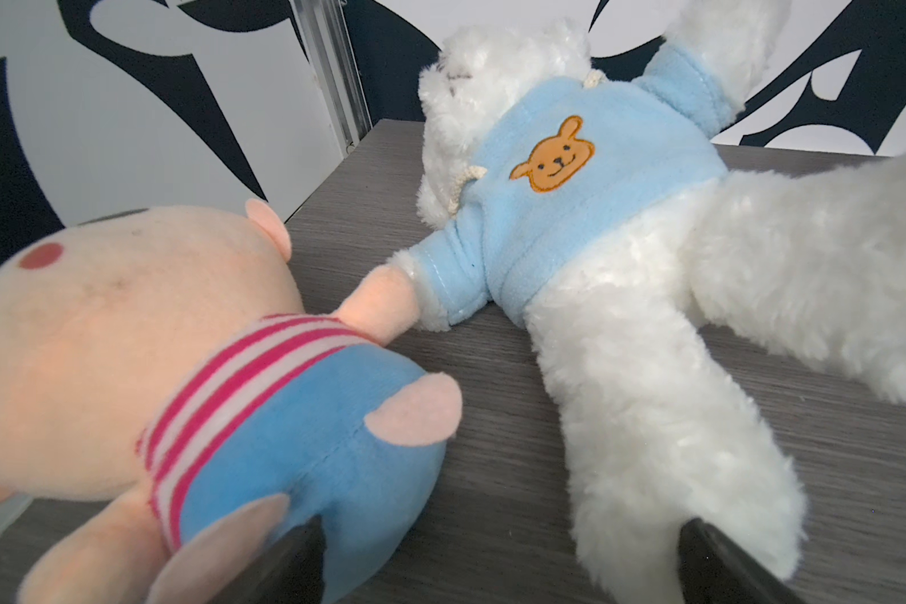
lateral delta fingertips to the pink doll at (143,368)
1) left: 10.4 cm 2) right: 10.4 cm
1
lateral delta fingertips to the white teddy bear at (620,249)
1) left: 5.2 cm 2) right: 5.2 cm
2
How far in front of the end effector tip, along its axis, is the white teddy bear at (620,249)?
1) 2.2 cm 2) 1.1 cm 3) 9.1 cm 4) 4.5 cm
3
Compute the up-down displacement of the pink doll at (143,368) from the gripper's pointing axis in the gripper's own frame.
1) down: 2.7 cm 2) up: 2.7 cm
2
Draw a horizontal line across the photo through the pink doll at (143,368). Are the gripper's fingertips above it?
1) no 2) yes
1
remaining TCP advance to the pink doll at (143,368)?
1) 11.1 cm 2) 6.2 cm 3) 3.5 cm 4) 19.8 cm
3
